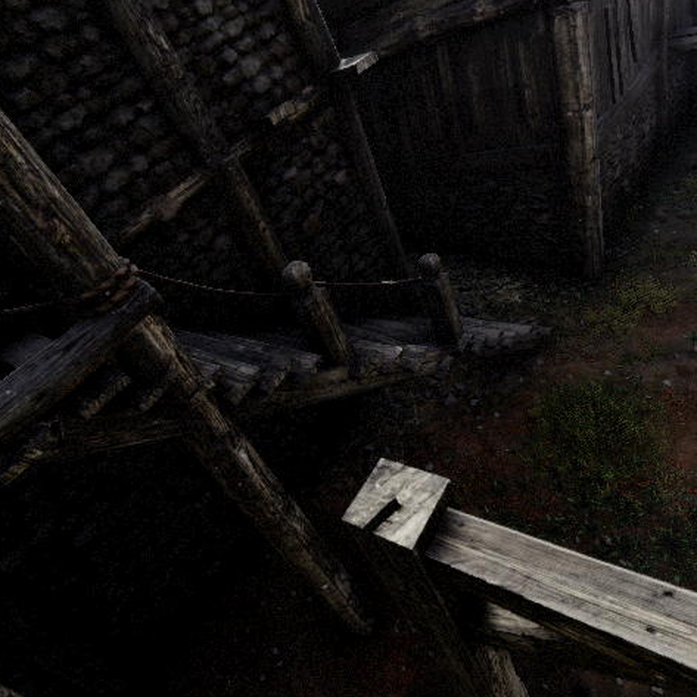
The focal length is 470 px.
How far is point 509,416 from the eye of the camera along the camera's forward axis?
7846 millimetres

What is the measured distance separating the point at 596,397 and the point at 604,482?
1472mm

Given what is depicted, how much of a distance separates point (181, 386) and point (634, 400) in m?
6.86

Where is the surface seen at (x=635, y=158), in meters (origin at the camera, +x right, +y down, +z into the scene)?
(6.30, -4.17, 10.97)

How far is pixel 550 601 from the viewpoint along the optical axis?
4.46 ft

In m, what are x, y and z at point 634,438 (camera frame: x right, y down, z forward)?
(4.03, 1.29, 6.94)

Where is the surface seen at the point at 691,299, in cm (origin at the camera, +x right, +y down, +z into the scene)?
(588, -82, 856)

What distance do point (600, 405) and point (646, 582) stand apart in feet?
22.1

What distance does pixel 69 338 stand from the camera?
287cm

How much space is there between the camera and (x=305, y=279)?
431 centimetres

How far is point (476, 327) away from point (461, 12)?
5.36m

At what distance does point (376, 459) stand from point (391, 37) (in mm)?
7896

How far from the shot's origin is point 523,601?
142 cm

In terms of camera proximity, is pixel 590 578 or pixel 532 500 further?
pixel 532 500

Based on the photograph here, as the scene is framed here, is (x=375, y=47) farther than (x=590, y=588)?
Yes

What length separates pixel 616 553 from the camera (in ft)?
19.0

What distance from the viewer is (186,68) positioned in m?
5.40

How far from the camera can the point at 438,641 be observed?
7.19ft

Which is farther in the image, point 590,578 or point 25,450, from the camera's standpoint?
point 25,450

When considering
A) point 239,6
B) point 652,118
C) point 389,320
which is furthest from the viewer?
point 652,118

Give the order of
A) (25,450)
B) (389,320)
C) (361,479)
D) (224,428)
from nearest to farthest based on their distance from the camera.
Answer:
(25,450)
(224,428)
(361,479)
(389,320)

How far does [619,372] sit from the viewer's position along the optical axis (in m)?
7.92

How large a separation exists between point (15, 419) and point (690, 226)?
11883mm
